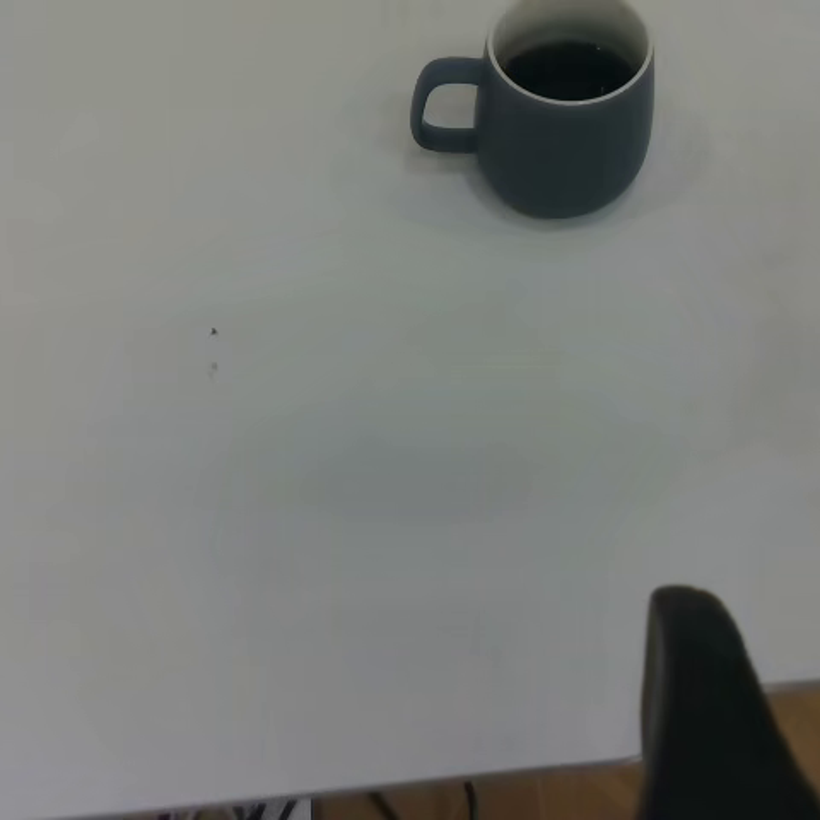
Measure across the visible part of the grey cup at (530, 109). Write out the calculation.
True span ≈ 13.5 cm
Opposite edges: (412, 109), (651, 109)
Span in pixels = 651 - 412 = 239 px
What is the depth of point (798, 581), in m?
0.490
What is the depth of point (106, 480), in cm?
52.9
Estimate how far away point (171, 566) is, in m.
0.508
